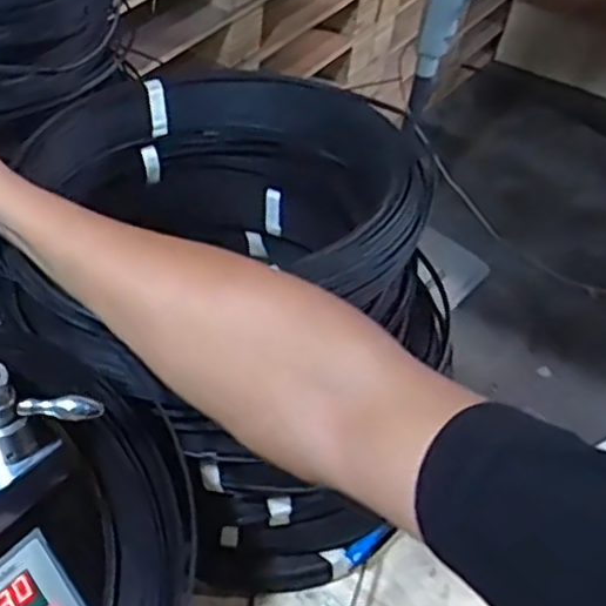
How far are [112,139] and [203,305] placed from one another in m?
0.350

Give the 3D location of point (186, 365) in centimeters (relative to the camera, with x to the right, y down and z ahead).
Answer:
(-5.8, 3.0, 35.6)

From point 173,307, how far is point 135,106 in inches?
13.57

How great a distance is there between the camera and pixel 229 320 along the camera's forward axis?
1.118 ft

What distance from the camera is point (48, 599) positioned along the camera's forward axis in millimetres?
445

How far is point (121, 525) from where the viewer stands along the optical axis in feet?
1.519

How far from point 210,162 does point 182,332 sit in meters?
0.367

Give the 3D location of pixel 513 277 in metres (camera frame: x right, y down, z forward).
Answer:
(0.494, -0.067, 2.010)

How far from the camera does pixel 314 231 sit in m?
0.696

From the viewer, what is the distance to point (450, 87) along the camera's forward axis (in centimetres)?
234.8

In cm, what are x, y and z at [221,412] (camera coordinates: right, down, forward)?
(-4.1, 5.2, 35.9)

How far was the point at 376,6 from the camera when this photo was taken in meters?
1.788

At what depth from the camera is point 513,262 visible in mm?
2014

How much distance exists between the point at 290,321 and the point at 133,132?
376mm

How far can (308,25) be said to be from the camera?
5.390 ft

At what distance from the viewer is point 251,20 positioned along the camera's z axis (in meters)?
1.387
